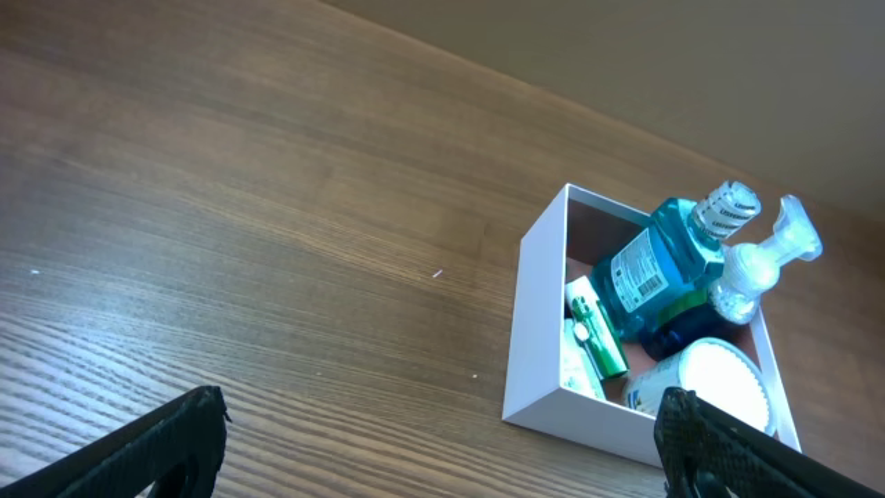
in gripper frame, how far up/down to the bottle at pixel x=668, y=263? 96 mm down.
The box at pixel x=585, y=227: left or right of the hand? Right.
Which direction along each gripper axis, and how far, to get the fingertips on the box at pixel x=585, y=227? 137 mm right; 100 mm down; 330 mm forward.
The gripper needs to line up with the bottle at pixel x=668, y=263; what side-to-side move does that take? 181 mm right.
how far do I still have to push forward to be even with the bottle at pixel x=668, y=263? 248 mm.
